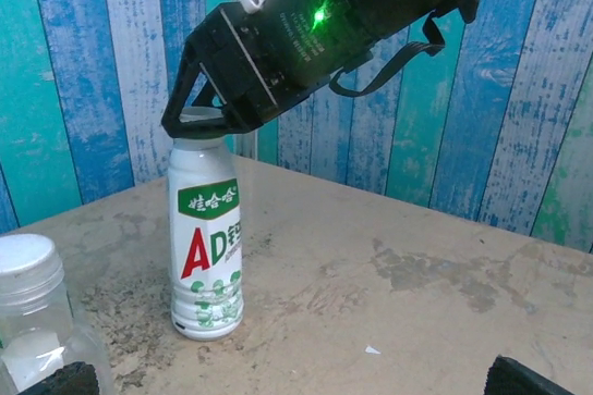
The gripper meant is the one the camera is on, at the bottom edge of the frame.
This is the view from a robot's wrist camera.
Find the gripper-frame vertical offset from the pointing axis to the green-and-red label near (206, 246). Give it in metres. Shift 0.088 m down.
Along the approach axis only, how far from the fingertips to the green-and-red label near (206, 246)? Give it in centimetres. The green-and-red label near (206, 246): 22.6 cm.
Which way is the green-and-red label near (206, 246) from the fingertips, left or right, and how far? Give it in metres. About 0.066 m left.
